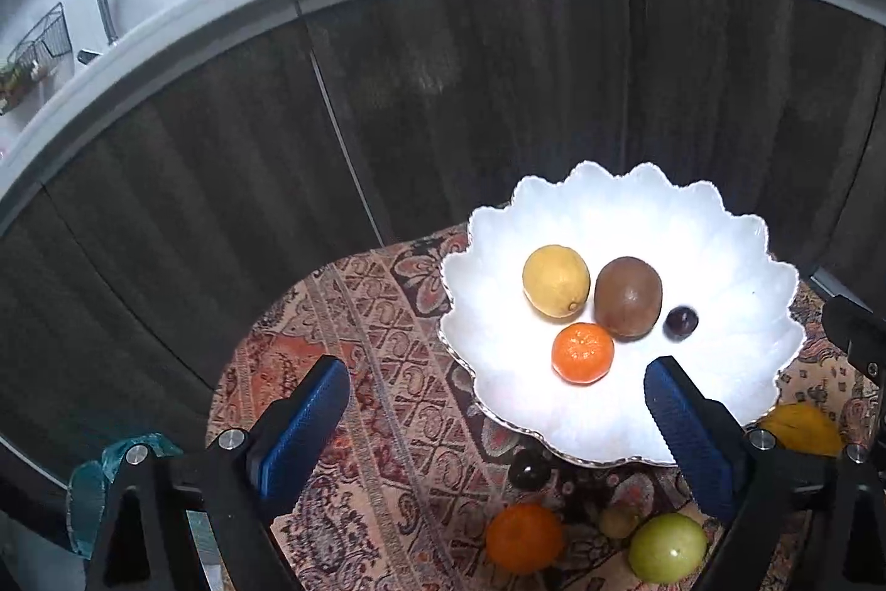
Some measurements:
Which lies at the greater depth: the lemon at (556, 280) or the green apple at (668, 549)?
lemon

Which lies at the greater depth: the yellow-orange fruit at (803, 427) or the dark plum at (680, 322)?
dark plum

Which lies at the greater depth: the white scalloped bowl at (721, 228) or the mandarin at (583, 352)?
white scalloped bowl

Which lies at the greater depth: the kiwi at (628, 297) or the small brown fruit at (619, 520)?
kiwi

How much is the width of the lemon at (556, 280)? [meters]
0.054

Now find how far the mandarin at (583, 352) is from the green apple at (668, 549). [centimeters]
14.8

